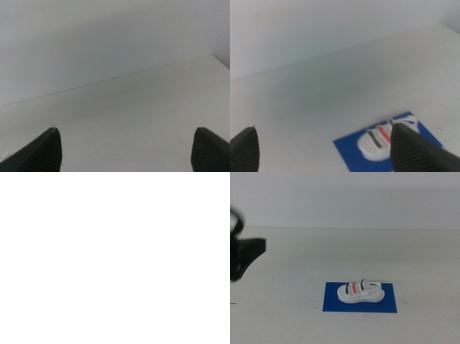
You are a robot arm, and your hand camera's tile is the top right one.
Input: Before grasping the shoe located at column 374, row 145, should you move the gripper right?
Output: Yes.
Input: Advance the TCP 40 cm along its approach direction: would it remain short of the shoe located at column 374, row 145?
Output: No.
